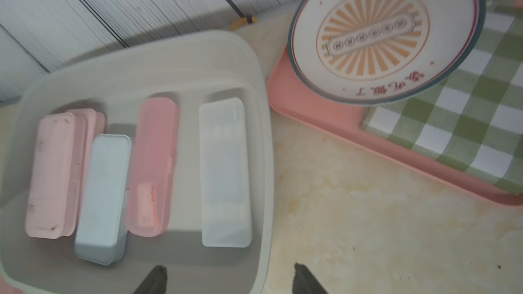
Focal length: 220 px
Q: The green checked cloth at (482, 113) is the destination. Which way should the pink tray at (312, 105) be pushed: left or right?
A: right
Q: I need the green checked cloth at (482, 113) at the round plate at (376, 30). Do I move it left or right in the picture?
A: left
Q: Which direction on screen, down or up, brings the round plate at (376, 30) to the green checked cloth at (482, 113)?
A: down
